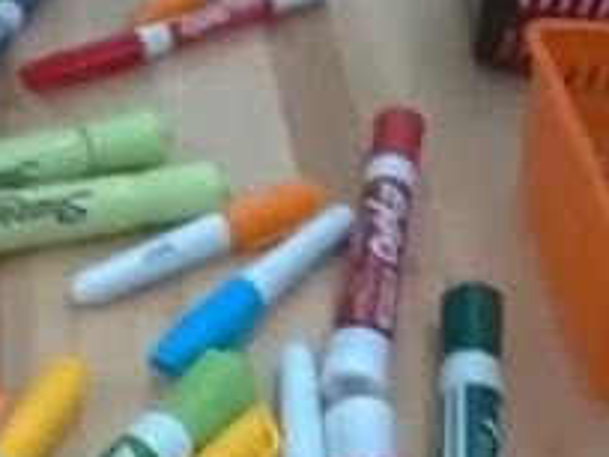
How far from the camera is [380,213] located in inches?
11.71

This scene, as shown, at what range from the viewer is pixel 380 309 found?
27.1 cm

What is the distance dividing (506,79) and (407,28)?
4.5 cm

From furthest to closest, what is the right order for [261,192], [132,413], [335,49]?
[335,49]
[261,192]
[132,413]

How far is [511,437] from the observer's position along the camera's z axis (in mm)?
266

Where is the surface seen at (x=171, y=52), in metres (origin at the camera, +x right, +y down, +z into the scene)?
(-0.051, -0.065, 0.369)

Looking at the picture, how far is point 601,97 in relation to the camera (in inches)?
12.79

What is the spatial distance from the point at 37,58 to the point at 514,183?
17.1 centimetres

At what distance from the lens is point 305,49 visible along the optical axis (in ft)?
1.26

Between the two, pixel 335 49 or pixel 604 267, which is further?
pixel 335 49

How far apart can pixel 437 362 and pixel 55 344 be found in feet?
0.36

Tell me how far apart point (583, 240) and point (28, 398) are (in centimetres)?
15.3

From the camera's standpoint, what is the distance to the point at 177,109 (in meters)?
0.35

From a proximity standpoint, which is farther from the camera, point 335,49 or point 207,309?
point 335,49

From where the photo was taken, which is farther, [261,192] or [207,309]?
[261,192]

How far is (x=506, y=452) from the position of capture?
262 millimetres

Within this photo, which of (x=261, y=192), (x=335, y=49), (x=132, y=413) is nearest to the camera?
(x=132, y=413)

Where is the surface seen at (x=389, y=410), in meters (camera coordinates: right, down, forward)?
(0.021, 0.047, 0.248)

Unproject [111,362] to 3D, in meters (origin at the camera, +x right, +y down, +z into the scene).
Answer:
(-0.054, 0.037, 0.263)

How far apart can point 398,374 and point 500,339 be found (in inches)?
1.16

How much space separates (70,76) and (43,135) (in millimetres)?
46

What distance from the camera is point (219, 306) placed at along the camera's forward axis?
10.61 inches

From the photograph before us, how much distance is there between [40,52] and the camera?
0.36 meters
